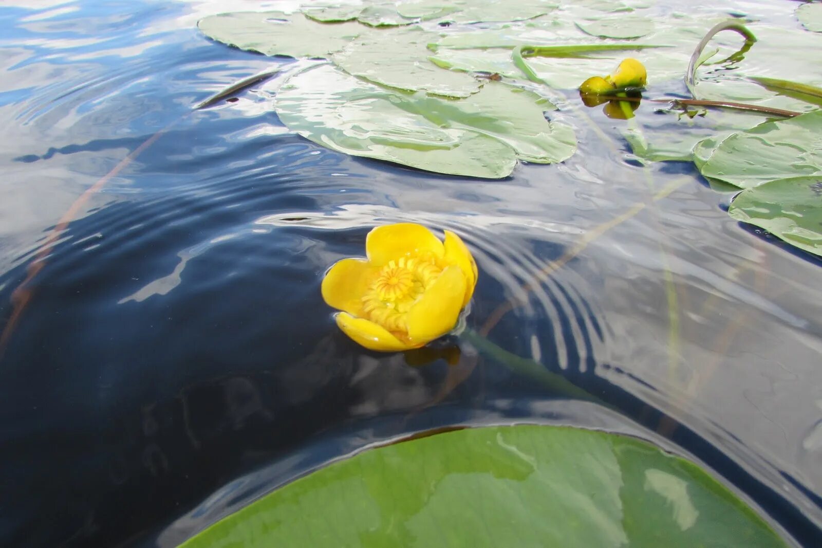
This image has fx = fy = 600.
- Give me the longest visible dimension of the yellow petal at (371, 334).
(A) 0.058m
(B) 0.013m
(C) 0.027m
- (C)
